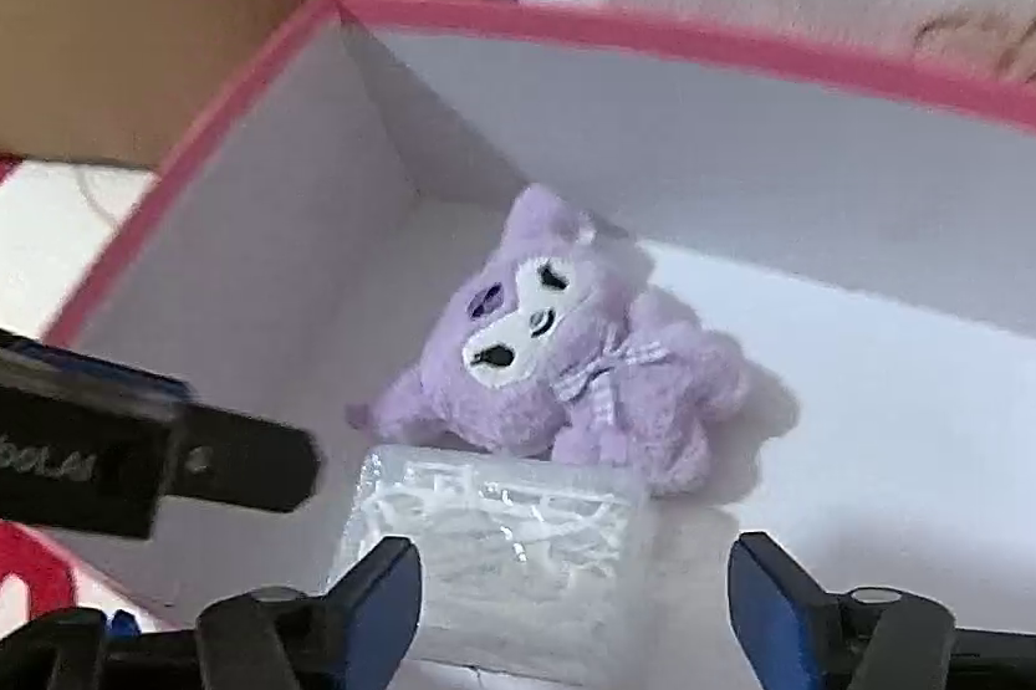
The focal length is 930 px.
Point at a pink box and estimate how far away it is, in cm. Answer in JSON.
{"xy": [976, 286], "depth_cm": 27.5}
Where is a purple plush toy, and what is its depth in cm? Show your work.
Position in the image: (549, 358)
Opposite edges: (450, 302), (698, 484)
Span in pixels = √((698 − 450)² + (484 − 302)²) = 308 px
Actual span ≈ 9.3 cm
Distance = focal length × actual span ÷ span in pixels = 930 × 9.3 ÷ 308 = 28.1 cm
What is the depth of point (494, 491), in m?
0.247
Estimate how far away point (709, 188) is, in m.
0.297
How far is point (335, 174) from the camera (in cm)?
35.0
